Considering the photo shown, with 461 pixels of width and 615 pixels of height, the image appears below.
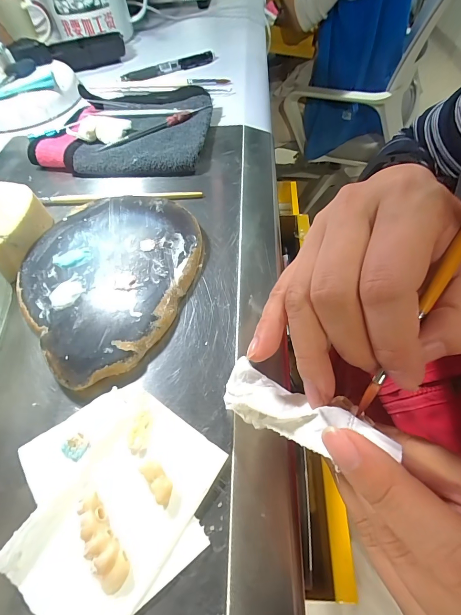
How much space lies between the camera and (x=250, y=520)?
146 millimetres

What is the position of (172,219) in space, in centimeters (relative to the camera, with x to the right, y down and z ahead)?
(-4.6, -6.8, 24.0)

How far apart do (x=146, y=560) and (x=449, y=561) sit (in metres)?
0.117

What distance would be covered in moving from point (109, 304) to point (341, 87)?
3.619 feet

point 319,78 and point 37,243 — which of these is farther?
point 319,78

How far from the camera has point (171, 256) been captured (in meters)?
0.220

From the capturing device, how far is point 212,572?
0.442 ft

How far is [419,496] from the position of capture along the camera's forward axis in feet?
0.289

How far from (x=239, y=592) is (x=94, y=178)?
0.325 metres

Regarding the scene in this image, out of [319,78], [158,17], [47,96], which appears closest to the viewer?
[47,96]

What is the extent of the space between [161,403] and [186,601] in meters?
0.083

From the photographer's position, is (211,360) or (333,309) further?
(211,360)

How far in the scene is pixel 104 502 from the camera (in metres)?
0.148

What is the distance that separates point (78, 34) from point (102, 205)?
0.417 m

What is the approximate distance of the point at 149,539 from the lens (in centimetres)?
14.0

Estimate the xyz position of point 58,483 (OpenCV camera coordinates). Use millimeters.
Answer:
(-83, 85, 153)

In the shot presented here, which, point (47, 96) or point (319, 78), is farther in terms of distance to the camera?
point (319, 78)

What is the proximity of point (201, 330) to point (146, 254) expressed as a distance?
0.072m

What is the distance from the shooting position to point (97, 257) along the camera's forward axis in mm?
225

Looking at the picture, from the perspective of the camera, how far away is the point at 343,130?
1.032 meters

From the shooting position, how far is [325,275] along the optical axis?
123 mm

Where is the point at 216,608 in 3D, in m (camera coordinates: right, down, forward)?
(-0.006, 0.123, 0.129)

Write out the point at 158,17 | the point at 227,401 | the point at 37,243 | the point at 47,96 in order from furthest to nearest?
the point at 158,17, the point at 47,96, the point at 37,243, the point at 227,401
